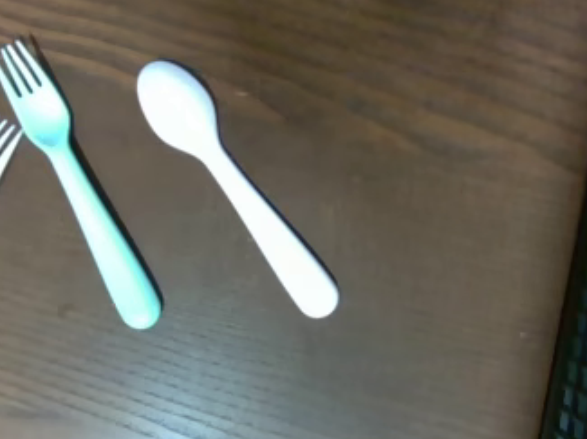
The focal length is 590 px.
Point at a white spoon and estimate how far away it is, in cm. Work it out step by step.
Location: (177, 102)
Edge pixels: (148, 66), (326, 316)
Span in pixels = √((326 − 148)² + (316 − 66)²) = 307 px
Actual span ≈ 16.1 cm
Depth = focal length × actual span / span in pixels = 590 × 16.1 / 307 = 30.9 cm
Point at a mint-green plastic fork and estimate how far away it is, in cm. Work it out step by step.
Location: (27, 85)
Edge pixels: (8, 43), (150, 326)
Span in pixels = √((150 − 8)² + (326 − 43)²) = 317 px
Actual span ≈ 16.7 cm
Depth = focal length × actual span / span in pixels = 590 × 16.7 / 317 = 31.1 cm
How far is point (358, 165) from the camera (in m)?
0.307
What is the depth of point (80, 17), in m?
0.308
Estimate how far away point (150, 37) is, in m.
0.307
